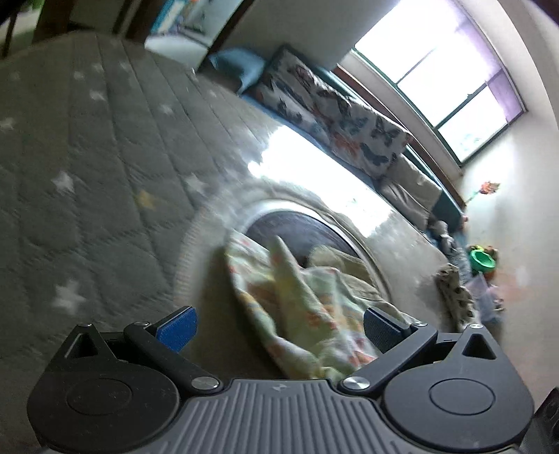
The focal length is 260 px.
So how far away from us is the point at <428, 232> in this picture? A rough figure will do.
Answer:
2.1 metres
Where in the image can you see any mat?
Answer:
<87, 175>
